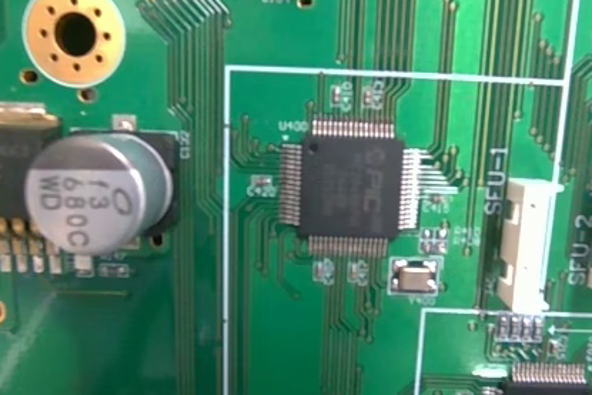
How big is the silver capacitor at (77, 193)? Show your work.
Physical span ≈ 1.3 cm
Edges: (26, 193), (171, 193)
Apparent span = 171 - 26 = 145 px
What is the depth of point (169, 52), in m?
0.053
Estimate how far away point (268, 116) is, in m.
0.054
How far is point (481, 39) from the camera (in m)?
0.053
